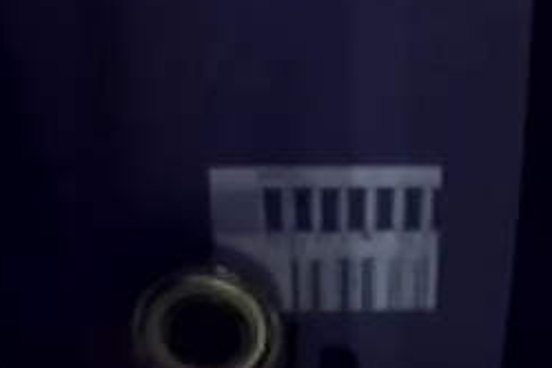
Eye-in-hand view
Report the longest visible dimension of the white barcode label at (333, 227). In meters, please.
0.049 meters
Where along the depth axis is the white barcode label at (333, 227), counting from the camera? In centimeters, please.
18.8 centimeters
